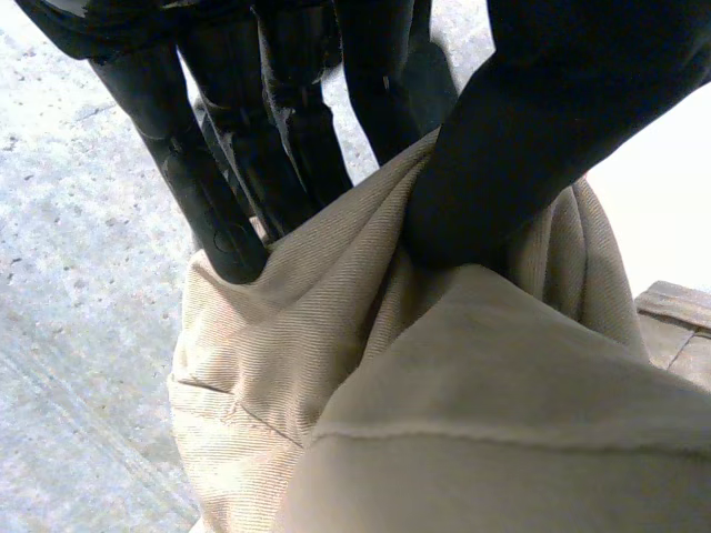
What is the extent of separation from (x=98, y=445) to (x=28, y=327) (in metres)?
0.18

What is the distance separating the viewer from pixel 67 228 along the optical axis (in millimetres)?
626

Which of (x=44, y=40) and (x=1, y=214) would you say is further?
(x=44, y=40)

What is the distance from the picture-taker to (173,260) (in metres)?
0.69

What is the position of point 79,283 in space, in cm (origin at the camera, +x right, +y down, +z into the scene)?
(-39.3, 1.9, 61.3)

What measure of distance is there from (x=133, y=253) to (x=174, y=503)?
1.196ft

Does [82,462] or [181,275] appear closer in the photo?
[82,462]

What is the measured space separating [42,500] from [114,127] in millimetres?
547

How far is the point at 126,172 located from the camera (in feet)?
2.29

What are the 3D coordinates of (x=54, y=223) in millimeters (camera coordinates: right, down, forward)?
(-432, -67, 619)

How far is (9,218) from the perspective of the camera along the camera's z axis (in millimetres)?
592

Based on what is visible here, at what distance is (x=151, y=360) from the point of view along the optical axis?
632 mm

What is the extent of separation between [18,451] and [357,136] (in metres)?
0.82

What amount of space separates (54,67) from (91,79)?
0.05 metres

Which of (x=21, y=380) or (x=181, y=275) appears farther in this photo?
(x=181, y=275)

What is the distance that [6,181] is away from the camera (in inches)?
23.75

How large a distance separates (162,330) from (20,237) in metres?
0.23

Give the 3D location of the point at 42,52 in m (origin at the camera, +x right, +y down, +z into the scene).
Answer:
(-0.497, -0.345, 0.686)

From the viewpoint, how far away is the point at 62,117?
0.67m

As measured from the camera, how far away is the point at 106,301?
62.4 centimetres

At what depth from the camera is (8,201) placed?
1.962ft
